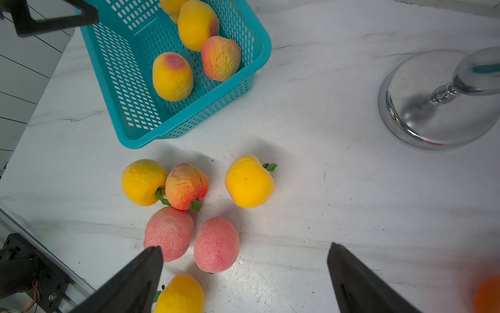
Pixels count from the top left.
wrist image vertical delta from the tool axis to the yellow peach at pixel (172, 72) (millimeters)	up: 74
the pink-orange peach at pixel (217, 238) horizontal side vs hand	left
fingertip-to-yellow peach at pixel (172, 72) lateral offset (millimeters)	left: 126
approach-axis distance from fingertips to the pink-orange peach at pixel (217, 238) (millimeters)	116
forward distance from the jaw tips along the gripper's axis to the yellow peach at pixel (172, 72) (millimeters)	271
